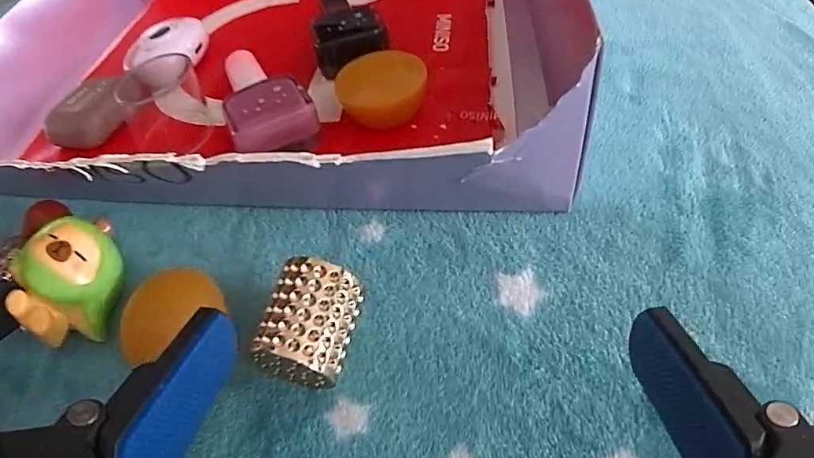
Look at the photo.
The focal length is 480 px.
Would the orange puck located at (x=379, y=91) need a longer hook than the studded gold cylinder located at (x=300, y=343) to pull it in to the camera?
Yes
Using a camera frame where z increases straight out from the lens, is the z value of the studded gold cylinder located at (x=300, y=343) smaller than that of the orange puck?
Yes
